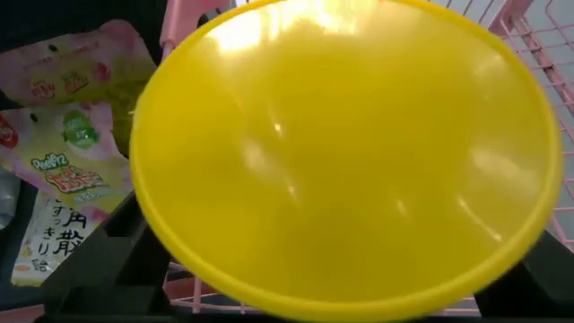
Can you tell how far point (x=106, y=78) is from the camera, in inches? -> 12.3 inches
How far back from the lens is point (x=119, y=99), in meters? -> 0.325 meters
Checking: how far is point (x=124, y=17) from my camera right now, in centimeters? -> 27.7 centimeters
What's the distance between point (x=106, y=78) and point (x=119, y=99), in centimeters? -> 2.5 centimeters
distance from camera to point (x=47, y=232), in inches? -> 16.1 inches
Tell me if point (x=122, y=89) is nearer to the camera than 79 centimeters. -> yep
